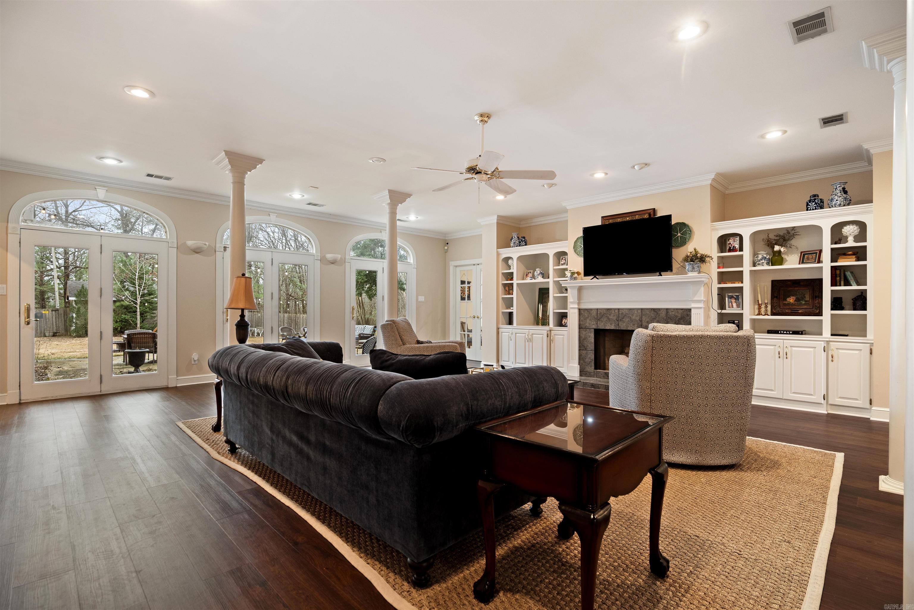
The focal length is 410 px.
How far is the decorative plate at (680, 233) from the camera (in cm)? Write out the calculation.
Endpoints: (680, 221), (680, 247)
Physical size ≈ 34.0 cm
Apparent size = 247 - 221 = 26 px
Distance from the camera = focal length × physical size / apparent size = 410 × 34.0 / 26 = 536.2 cm
